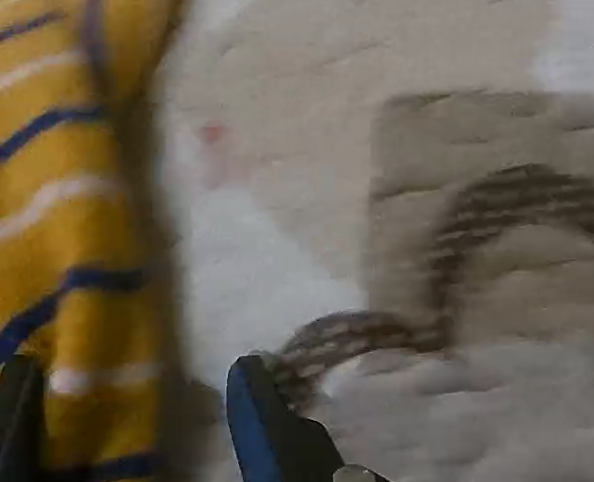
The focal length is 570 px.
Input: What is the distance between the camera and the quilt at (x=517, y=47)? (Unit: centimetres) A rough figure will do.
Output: about 13 centimetres
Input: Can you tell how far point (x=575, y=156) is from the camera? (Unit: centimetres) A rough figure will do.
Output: about 11 centimetres
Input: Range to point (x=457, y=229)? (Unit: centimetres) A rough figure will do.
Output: about 12 centimetres
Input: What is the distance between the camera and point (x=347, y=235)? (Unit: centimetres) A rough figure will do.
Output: about 12 centimetres
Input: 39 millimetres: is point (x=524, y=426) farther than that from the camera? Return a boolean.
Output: true
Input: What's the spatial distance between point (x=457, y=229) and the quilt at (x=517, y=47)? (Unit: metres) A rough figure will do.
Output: about 0.05 metres
